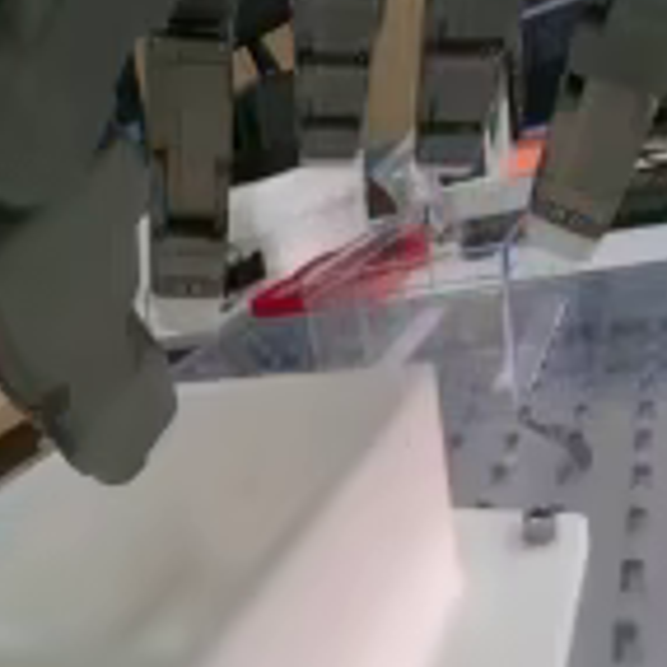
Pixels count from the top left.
depth to pixel (x=277, y=235):
121.5 cm
pixel (x=263, y=2) depth value:
135.2 cm
pixel (x=529, y=109) → pixel (x=263, y=2) length:
58.6 cm
depth at pixel (x=641, y=510):
22.3 cm
distance between pixel (x=641, y=510) and pixel (x=277, y=235):
103.1 cm
pixel (x=520, y=90) z-depth:
111.3 cm
